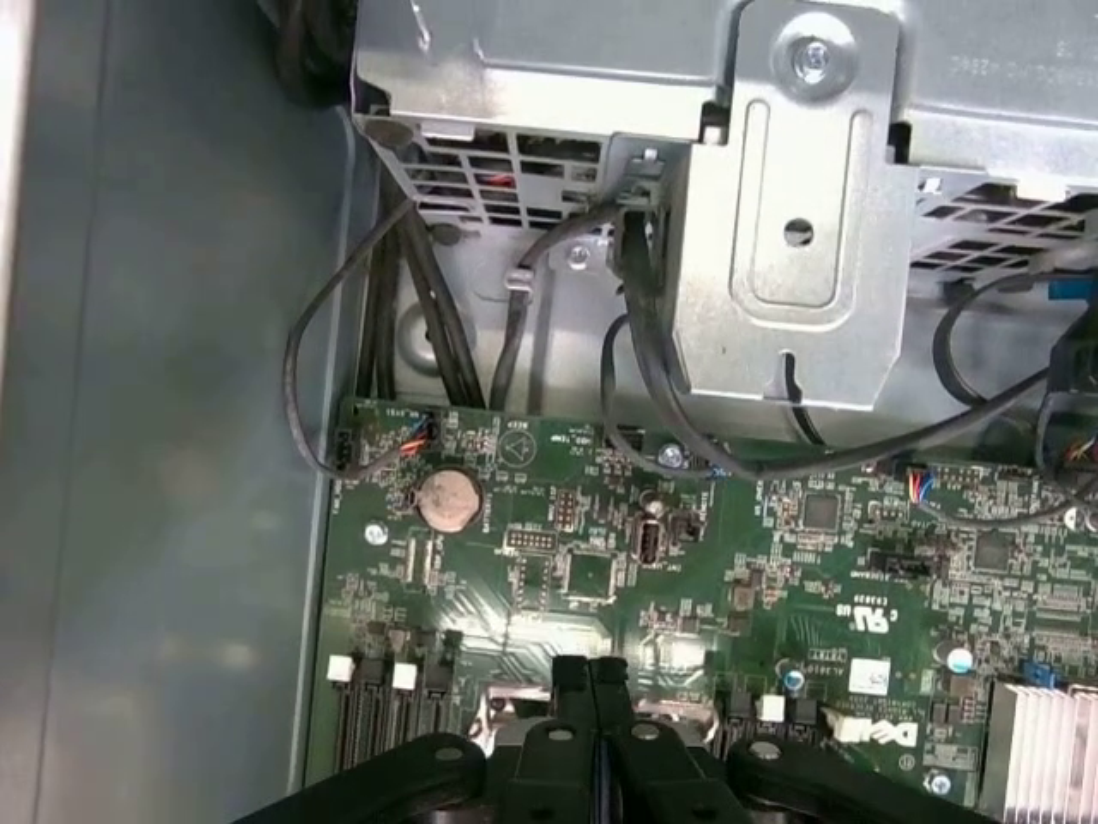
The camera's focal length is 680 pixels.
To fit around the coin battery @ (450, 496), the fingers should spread 0.020 m.
